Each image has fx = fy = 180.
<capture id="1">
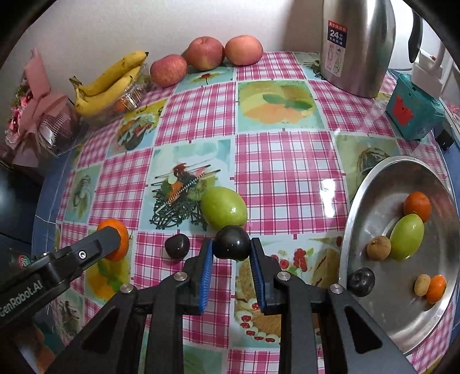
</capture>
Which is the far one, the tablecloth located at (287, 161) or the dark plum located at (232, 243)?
The tablecloth

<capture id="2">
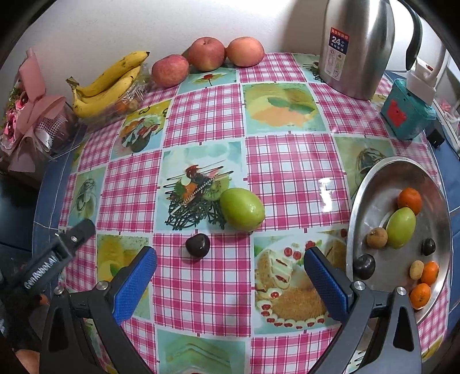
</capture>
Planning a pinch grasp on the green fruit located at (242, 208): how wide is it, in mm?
40mm

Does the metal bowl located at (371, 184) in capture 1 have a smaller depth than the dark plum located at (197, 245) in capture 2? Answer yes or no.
Yes

